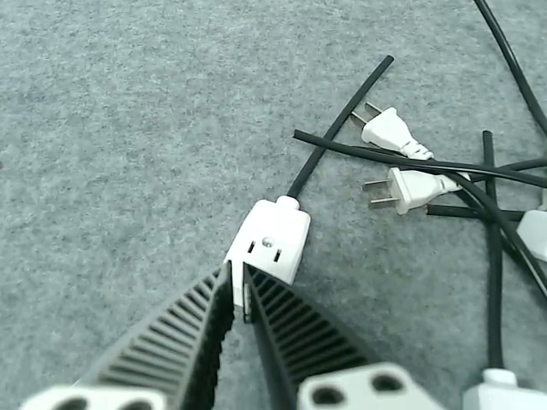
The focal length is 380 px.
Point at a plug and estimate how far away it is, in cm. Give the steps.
Location: (268, 243)
Edge pixels: (233, 241), (298, 262)
Size in the image = sqrt((298 - 233)^2 + (262 - 241)^2) = 68 px
Physical size: about 3.0 cm
Depth = focal length * physical size / size in the image = 380 * 3.0 / 68 = 16.8 cm
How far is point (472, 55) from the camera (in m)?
0.266
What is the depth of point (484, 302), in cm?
17.8
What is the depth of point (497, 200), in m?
0.198
